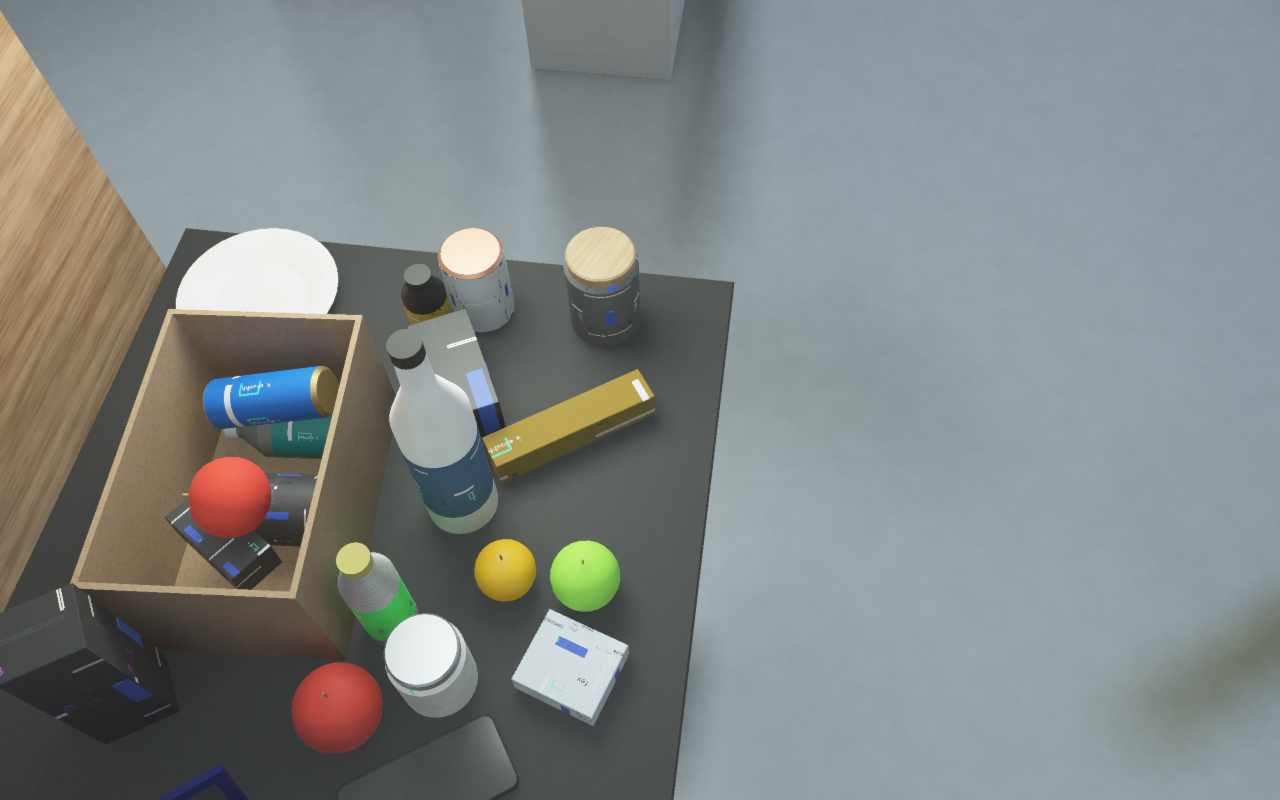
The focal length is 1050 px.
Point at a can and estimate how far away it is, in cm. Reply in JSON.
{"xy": [477, 278], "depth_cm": 116.0}
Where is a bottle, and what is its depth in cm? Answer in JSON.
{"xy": [440, 440], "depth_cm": 95.3}
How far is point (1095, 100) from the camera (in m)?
2.40
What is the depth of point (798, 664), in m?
1.73
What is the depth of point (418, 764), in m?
0.98
